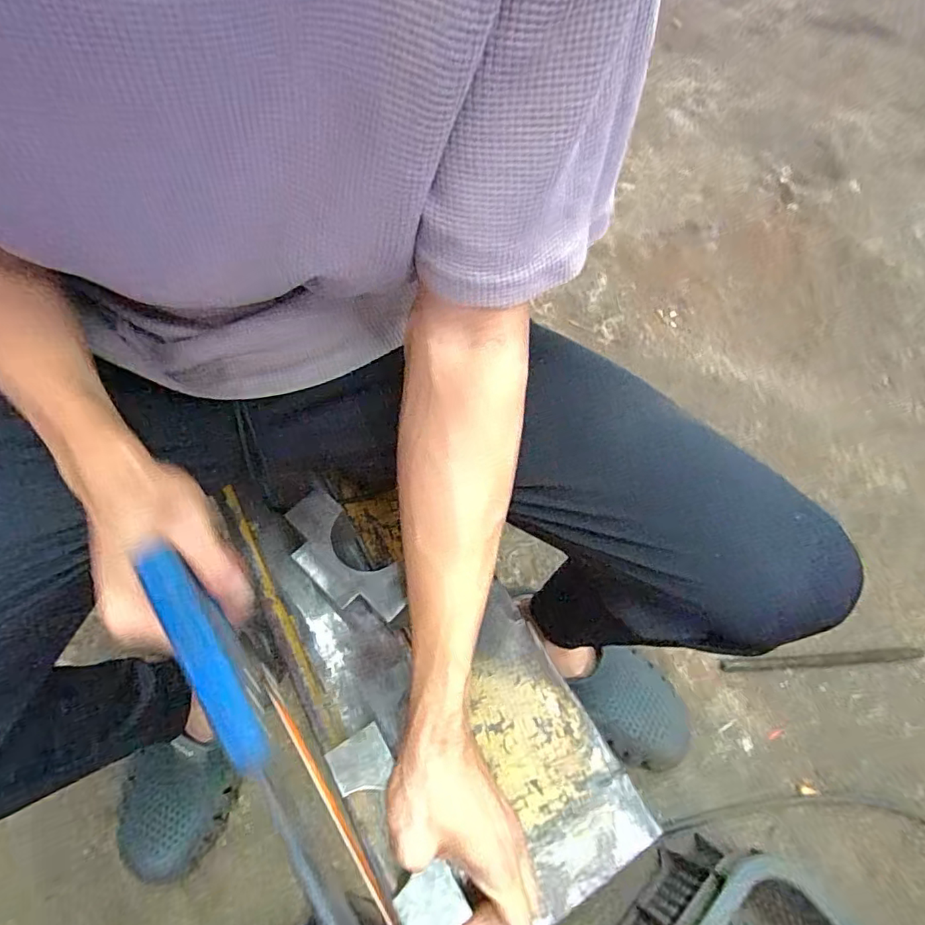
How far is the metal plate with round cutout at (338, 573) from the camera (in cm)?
41.6
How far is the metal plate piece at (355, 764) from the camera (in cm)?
35.3
